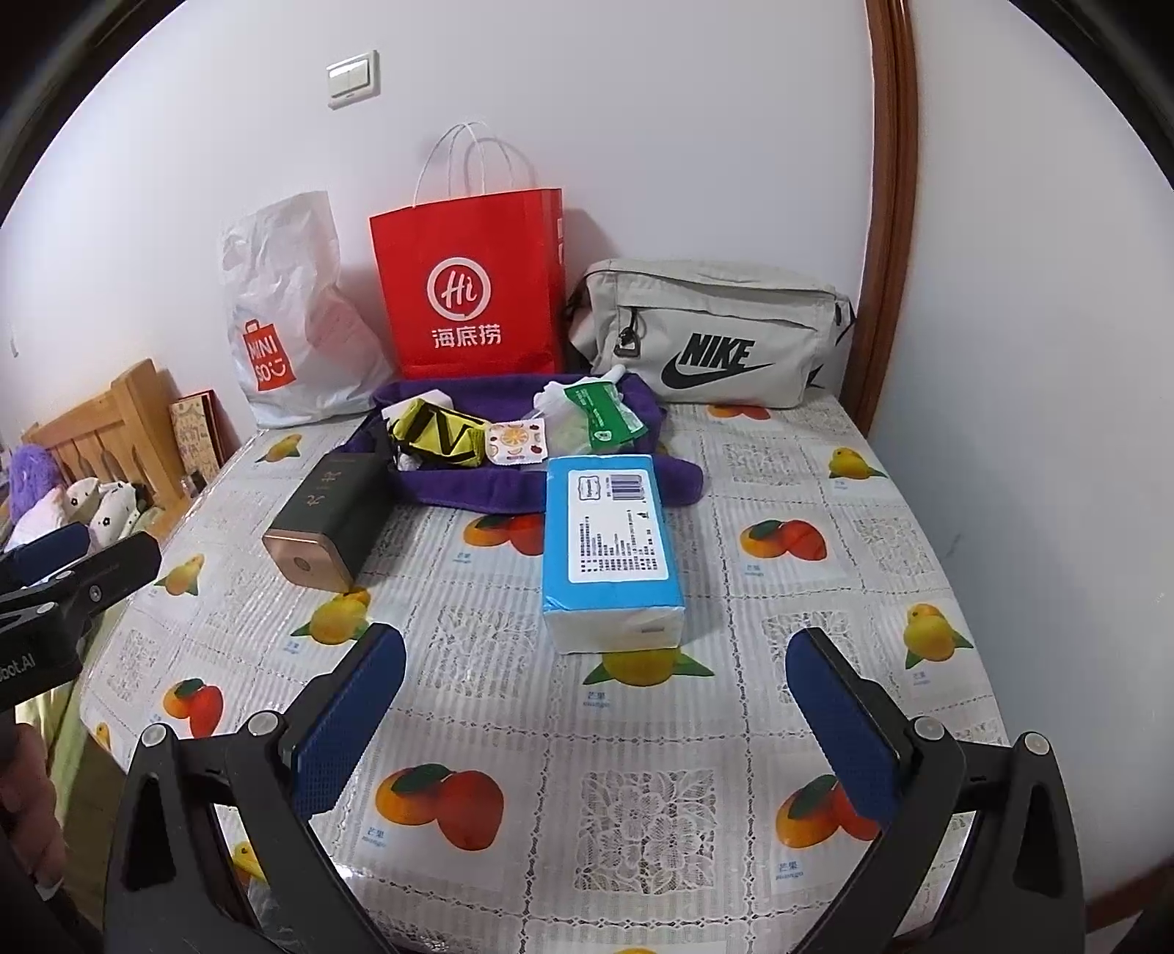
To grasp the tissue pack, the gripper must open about 87 mm.
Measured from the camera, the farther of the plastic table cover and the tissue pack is the tissue pack.
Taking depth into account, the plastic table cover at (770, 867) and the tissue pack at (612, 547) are 235 mm apart.
